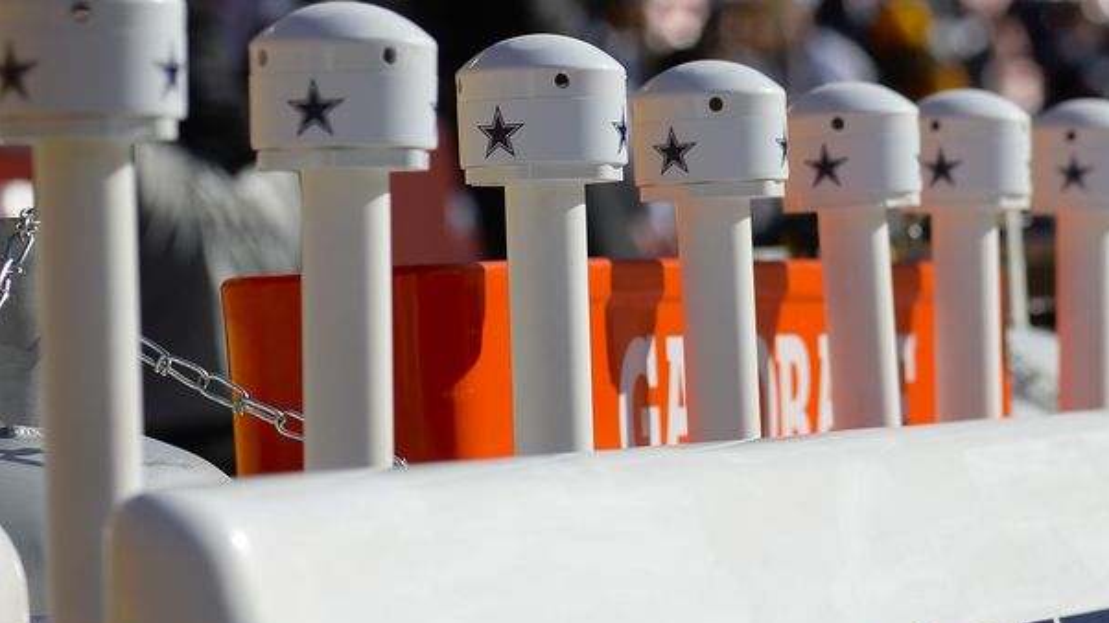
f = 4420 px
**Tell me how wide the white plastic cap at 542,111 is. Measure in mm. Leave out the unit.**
135

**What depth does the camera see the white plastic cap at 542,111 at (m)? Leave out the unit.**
3.412

